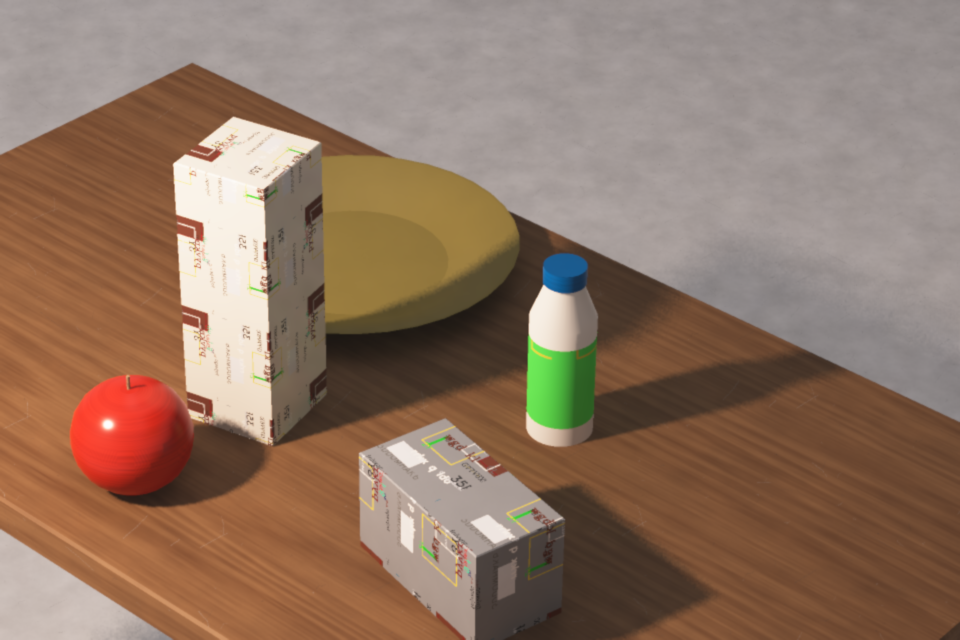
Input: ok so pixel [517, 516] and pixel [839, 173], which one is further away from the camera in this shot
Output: Pixel [839, 173]
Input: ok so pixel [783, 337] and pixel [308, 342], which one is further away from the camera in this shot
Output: Pixel [783, 337]
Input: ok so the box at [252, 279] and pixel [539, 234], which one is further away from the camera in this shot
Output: Pixel [539, 234]
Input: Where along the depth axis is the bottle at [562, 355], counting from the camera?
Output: 1.84 m
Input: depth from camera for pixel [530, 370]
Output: 1.86 m
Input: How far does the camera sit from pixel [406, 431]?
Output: 1.90 m
